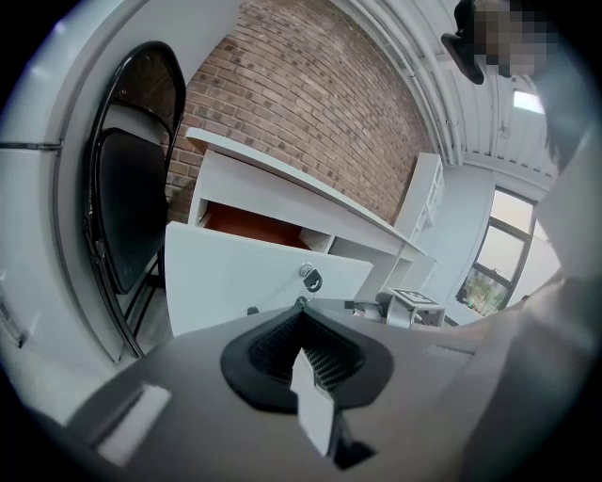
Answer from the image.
farther from camera: the surface at column 426, row 195 than the surface at column 343, row 344? -> Yes.
Tell me the distance from the viewpoint to the surface at column 409, row 232. [inches] -> Roughly 54.8 in.
Out of the surface at column 373, row 182 and the surface at column 293, row 120, which is closer in? -> The surface at column 293, row 120.
depth of the surface at column 175, row 193
[inches] -> Roughly 21.8 in.
Q: distance between the surface at column 175, row 193 and the surface at column 409, row 232 (inches)? -> Roughly 80.7 in.
What distance separates the surface at column 422, row 263 from the camera (inches)? -> Roughly 55.9 in.
Length of the straight line joining the surface at column 343, row 344 and the surface at column 426, row 195 (inches)? -> Roughly 76.3 in.
